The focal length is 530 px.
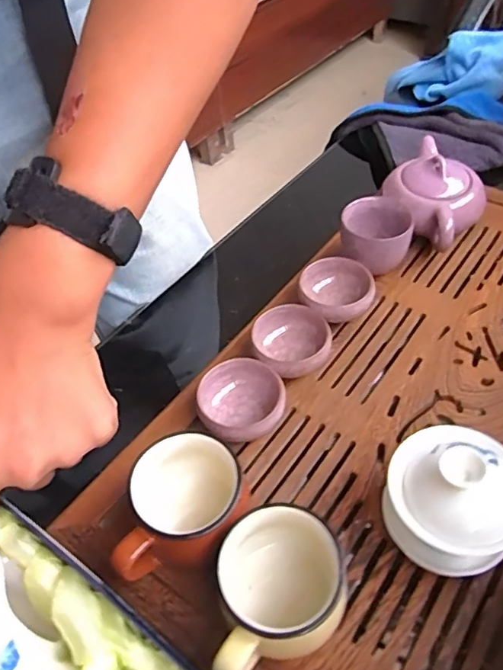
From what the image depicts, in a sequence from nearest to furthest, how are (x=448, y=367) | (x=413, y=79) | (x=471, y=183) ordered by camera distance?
(x=448, y=367)
(x=471, y=183)
(x=413, y=79)

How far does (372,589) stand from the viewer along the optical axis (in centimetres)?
33.6

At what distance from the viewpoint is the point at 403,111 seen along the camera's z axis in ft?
2.214

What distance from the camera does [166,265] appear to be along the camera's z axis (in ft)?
1.667

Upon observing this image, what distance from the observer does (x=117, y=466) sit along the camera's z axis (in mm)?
405

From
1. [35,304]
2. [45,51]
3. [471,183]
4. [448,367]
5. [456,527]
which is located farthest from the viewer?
[471,183]

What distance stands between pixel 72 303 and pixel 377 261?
0.992 ft

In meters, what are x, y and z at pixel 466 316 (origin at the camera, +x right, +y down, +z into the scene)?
(0.192, -0.016, 0.473)

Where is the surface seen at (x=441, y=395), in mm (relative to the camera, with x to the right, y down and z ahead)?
(152, 49, 422)

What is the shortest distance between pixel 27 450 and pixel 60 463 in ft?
0.055

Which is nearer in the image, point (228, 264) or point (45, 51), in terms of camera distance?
point (45, 51)

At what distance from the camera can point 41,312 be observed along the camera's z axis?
26.1 centimetres

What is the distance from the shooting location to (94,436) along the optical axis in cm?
27.4

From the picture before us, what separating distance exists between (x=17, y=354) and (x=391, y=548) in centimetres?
25.5

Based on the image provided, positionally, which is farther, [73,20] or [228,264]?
[228,264]

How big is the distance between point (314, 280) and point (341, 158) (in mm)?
291

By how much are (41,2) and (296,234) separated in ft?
1.234

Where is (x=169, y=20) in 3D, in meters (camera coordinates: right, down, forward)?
(-0.038, -0.148, 0.253)

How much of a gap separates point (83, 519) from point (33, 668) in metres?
0.108

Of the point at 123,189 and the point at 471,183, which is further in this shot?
the point at 471,183

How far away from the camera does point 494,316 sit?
0.470m

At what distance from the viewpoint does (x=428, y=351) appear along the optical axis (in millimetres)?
451

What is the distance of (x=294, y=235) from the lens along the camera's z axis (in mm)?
652
